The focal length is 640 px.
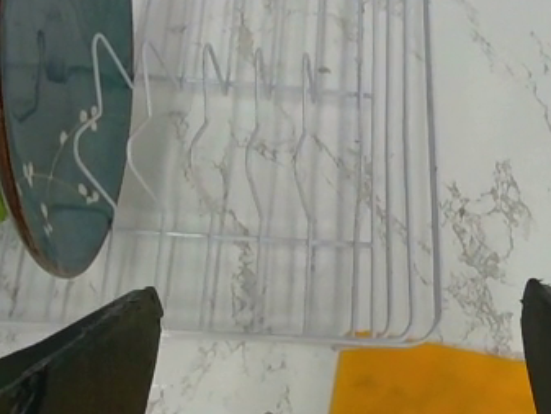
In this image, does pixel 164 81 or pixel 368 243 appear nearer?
pixel 368 243

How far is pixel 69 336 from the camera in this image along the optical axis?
0.374 feet

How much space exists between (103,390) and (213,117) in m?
0.355

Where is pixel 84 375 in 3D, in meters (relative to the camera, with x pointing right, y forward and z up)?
(-0.031, 0.109, -0.028)

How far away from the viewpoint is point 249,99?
18.38 inches

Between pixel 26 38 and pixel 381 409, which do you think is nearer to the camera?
pixel 26 38

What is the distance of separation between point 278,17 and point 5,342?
29.5cm

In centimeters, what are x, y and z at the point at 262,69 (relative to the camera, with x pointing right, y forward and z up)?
(-0.9, 47.6, 10.0)

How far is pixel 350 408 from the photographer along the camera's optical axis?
1.274 feet

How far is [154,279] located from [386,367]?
0.157m

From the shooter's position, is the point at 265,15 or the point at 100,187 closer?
the point at 100,187

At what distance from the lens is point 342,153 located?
1.493 ft

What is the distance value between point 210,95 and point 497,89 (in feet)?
0.716

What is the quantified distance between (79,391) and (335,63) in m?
0.407

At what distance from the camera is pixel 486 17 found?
0.507 meters

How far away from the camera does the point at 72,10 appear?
0.329 meters

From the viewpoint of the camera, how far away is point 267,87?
0.471 meters

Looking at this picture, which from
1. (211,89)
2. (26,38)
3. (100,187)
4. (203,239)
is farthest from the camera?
(211,89)

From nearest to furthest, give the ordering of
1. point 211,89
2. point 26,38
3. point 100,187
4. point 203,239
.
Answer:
point 26,38
point 100,187
point 203,239
point 211,89

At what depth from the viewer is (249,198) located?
1.439ft

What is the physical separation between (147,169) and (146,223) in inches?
1.53

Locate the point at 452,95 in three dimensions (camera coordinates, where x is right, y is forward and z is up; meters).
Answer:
(0.134, 0.478, 0.085)

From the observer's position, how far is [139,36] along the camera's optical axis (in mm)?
480
